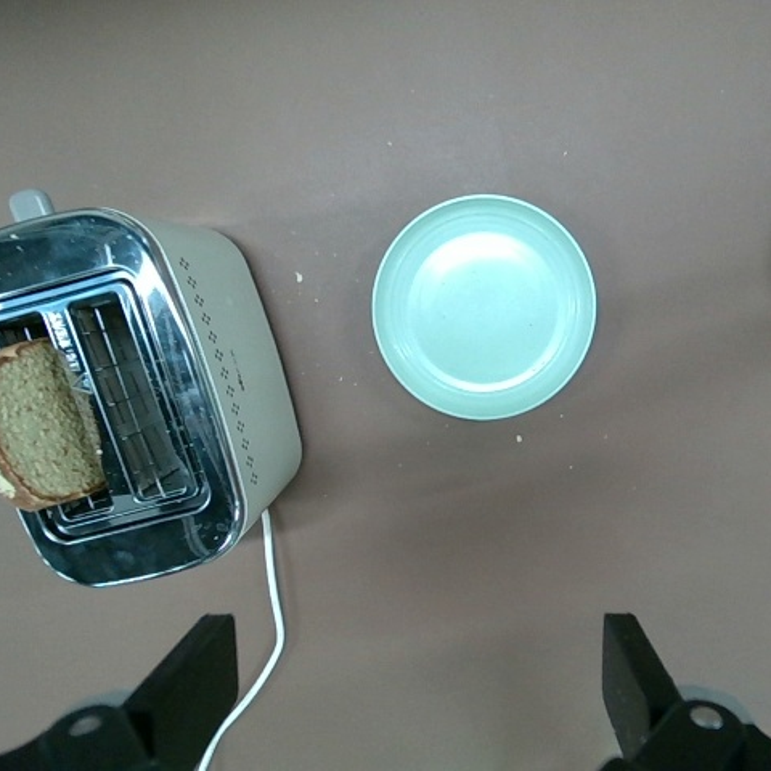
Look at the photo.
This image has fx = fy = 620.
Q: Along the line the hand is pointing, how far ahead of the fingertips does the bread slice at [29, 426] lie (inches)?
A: Close to 8.7 in.
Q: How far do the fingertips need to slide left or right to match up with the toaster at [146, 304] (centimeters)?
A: About 19.0 cm to the left, I think.
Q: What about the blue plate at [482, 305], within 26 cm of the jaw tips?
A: No
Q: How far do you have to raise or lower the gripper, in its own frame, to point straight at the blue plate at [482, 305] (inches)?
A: Move 4.1 in up.
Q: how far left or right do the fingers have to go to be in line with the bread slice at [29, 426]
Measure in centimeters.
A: Estimate: 25.9 cm to the left.
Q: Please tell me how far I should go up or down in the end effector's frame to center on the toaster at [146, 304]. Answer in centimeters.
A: Go 9.8 cm up.
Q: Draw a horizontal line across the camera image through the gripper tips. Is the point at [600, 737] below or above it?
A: In the camera image, the point at [600, 737] is below the gripper tips.
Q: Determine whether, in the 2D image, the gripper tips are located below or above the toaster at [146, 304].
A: In the 2D image, the gripper tips are below the toaster at [146, 304].
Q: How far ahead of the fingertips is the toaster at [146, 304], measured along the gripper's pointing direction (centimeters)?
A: About 23.8 cm.
